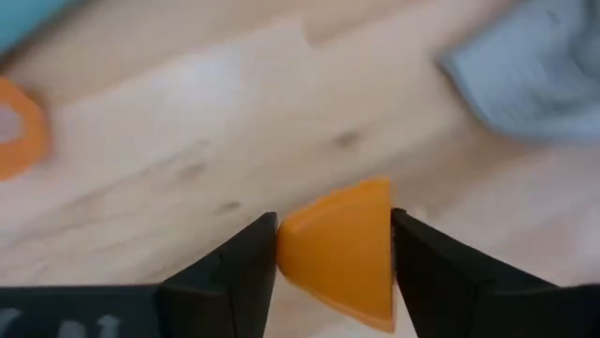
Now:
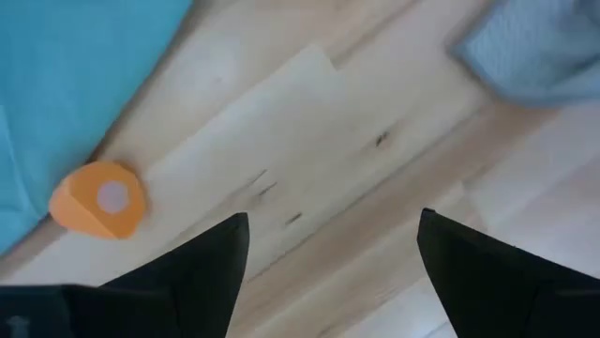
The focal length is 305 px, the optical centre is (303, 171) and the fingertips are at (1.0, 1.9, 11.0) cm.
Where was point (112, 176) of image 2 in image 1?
[6, 100]
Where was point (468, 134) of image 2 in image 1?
[441, 155]
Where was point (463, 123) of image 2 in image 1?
[437, 143]
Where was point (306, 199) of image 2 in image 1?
[247, 186]
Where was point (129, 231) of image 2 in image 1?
[14, 172]
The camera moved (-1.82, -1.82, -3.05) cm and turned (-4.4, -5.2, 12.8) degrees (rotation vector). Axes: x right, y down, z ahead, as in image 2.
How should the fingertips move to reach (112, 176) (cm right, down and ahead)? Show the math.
Same point in image 1: (6, 100)
Lens distortion: small
With the camera's turn undone = (6, 100) rotated by (4.4, 5.2, -12.8) degrees = (43, 142)
Shift in x = 43 - 112 = -69 px
Pixels from centre = 43 - 303 = -260 px
Depth = (focal length × move right - pixels from centre × move ahead) / shift = (305 × (-1.82) - (-260) × (-3.05)) / (-69) = (-555.1 - 793) / (-69) = -1348.1 / (-69) = 19.5 cm
Right of the camera = (x - centre x) × depth / focal length = (112 - 303) × 19.5 / 305 = -12.2 cm
Down from the camera = (y - centre y) × depth / focal length = (176 - 171) × 19.5 / 305 = 0.3 cm
From the fingertips = (right, down, depth) - fingertips = (-12.2, 0.3, 19.5) - (1.0, 1.9, 11.0) = (-13.2, -1.6, 8.5) cm
Would the fingertips close on that exact spot? no
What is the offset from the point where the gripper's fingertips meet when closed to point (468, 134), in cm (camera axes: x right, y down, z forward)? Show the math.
Same point in image 1: (441, 155)
Lens distortion: small
With the camera's turn undone = (441, 155) rotated by (4.4, 5.2, -12.8) degrees = (467, 95)
Shift in y = 95 - 134 = -39 px
Pixels from centre = 95 - 171 = -76 px
Depth = (focal length × move down - pixels from centre × move ahead) / shift = (305 × (-1.82) - (-76) × (-3.05)) / (-39) = (-555.1 - 231.8) / (-39) = -786.9 / (-39) = 20.2 cm
Right of the camera = (x - centre x) × depth / focal length = (468 - 303) × 20.2 / 305 = 10.9 cm
Down from the camera = (y - centre y) × depth / focal length = (134 - 171) × 20.2 / 305 = -2.5 cm
From the fingertips = (right, down, depth) - fingertips = (10.9, -2.5, 20.2) - (1.0, 1.9, 11.0) = (9.9, -4.4, 9.2) cm
Would the fingertips close on that exact spot? no
